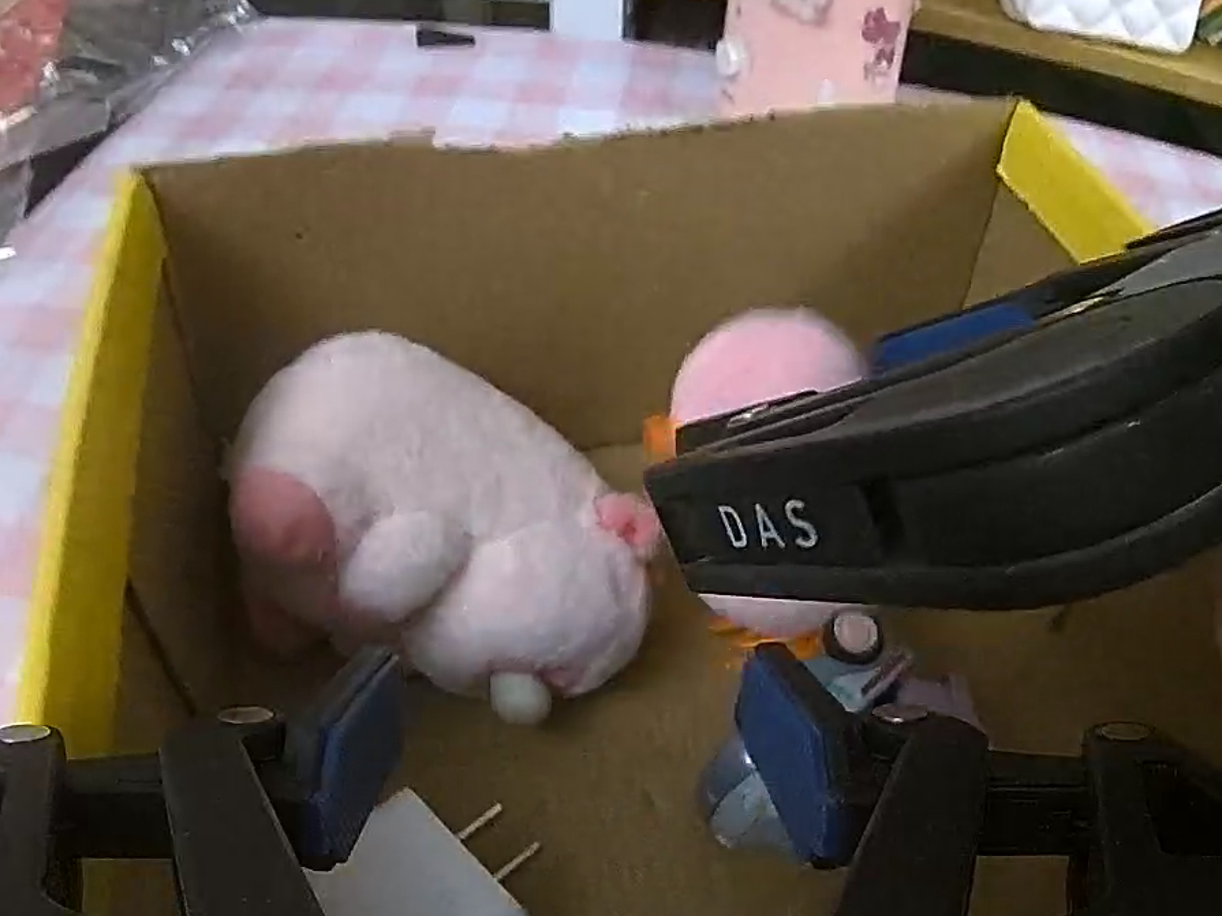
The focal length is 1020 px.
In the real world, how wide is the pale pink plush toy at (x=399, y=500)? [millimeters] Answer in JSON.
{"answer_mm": 66}

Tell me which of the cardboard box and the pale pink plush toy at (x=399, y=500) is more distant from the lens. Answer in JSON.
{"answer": "cardboard box"}

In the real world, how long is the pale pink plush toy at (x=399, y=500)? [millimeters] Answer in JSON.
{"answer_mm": 99}

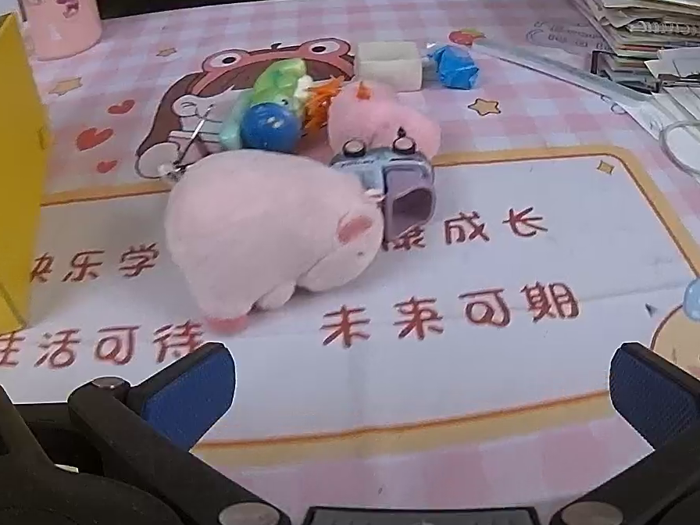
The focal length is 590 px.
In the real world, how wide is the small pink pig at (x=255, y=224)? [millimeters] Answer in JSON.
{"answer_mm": 99}

